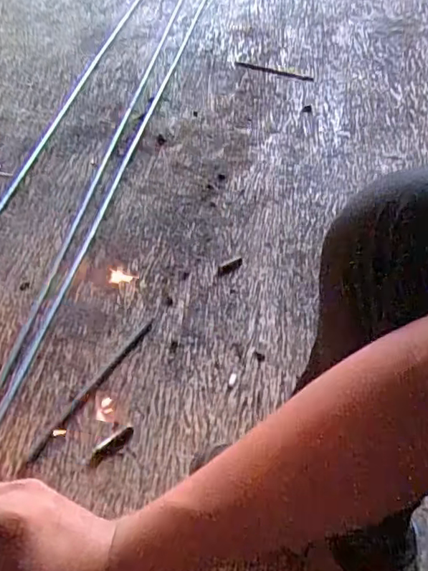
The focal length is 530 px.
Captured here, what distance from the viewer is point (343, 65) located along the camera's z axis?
1524 millimetres

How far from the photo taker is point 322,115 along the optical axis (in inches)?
51.72

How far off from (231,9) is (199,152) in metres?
0.850

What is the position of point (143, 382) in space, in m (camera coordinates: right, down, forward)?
(-0.102, 0.141, 0.782)

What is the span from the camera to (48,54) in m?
1.545

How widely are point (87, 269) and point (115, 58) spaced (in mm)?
869

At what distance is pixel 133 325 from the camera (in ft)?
2.799

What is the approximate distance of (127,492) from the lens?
2.224 ft

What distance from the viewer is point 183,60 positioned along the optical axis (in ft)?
4.746

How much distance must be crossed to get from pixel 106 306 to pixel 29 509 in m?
0.573

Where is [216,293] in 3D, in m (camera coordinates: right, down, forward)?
(0.005, 0.013, 0.907)

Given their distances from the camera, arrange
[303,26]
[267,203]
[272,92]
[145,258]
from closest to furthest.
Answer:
1. [145,258]
2. [267,203]
3. [272,92]
4. [303,26]

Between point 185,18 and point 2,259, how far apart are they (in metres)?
1.177

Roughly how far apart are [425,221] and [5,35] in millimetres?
1364

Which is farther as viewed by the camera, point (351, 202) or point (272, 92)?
point (272, 92)

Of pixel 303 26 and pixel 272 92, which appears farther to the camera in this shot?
pixel 303 26

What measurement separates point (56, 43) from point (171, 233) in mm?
973

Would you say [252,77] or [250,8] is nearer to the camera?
[252,77]

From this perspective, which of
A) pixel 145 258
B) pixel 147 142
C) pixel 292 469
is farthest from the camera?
pixel 147 142

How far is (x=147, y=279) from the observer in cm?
92.0

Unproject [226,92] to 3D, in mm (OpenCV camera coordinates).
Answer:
(34, -508, 1379)

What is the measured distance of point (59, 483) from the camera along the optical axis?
0.683m

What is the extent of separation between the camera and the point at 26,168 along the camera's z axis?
1143 mm
